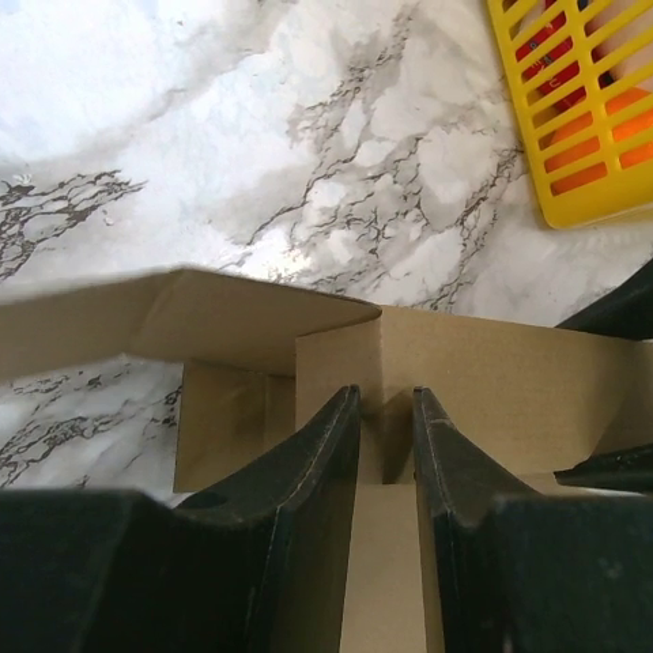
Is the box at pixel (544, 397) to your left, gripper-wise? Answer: no
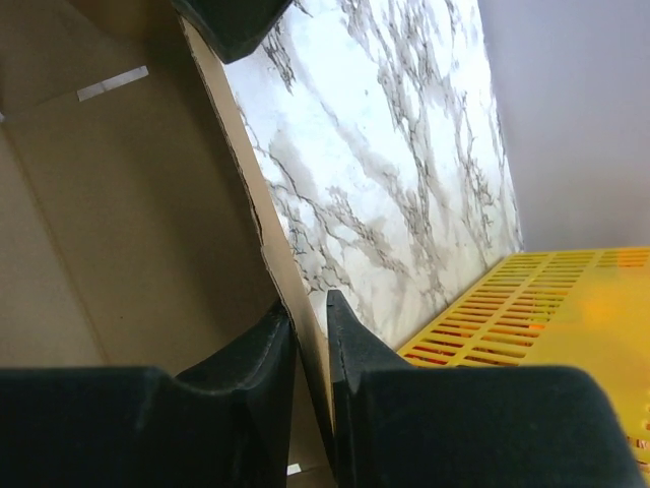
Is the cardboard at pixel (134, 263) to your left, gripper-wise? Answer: yes
